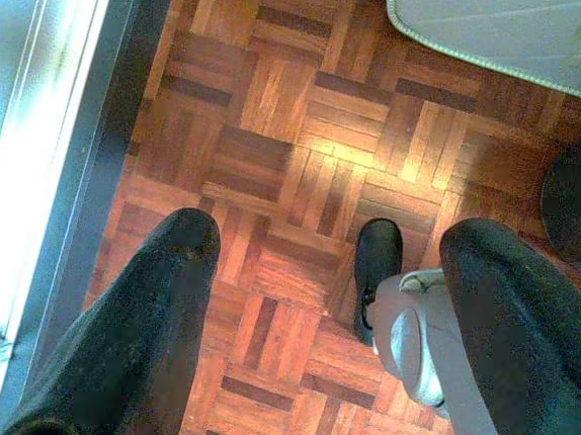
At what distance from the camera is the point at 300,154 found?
0.645m

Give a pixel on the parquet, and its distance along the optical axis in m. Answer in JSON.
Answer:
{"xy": [278, 122], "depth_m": 0.646}

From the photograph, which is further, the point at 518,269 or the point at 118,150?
the point at 118,150

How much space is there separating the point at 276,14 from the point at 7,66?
378 mm

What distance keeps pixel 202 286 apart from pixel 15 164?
60.4 cm

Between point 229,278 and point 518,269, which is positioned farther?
point 229,278

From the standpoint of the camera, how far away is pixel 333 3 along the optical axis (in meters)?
0.621

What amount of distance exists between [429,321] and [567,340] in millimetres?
236

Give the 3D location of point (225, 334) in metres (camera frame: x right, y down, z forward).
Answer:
(-0.109, 0.195, 0.686)

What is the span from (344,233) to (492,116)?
0.936 ft

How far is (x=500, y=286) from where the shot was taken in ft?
0.239

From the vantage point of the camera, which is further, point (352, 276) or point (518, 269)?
point (352, 276)

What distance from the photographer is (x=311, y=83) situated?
635 mm

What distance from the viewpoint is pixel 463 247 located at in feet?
0.307

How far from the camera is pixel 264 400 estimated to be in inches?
26.89

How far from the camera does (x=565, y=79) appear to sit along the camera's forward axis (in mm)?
557

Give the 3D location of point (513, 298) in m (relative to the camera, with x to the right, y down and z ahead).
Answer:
(0.039, 0.014, 0.070)

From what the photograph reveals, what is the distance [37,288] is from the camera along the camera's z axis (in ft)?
2.060
